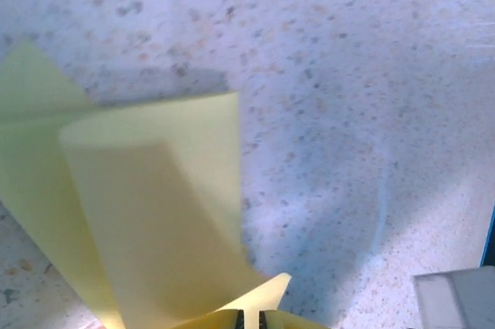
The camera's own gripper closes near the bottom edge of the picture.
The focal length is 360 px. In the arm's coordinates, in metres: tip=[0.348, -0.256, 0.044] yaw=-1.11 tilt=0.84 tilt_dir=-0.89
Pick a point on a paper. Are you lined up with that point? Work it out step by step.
Paper: pixel (157, 261)
Going straight down, the gripper lands at: (177, 281)
Error right in the image ~ -0.006 m
Error up in the image ~ 0.010 m
Image right, in the arm's axes = (cos(yaw), sin(yaw)) = (cos(-1.11), sin(-1.11)) = (0.445, -0.896)
Image up, in the arm's axes = (-sin(yaw), cos(yaw)) = (0.896, 0.445)
Move = error right * image right + error up * image up = -0.006 * (0.445, -0.896) + 0.010 * (0.896, 0.445) = (0.006, 0.010) m
Goal = tip + move = (0.348, -0.256) + (0.006, 0.010) = (0.354, -0.246) m
Length of the move = sqrt(0.006**2 + 0.010**2) = 0.012 m
Lined up (within 0.02 m)? 0.012 < 0.02, so yes
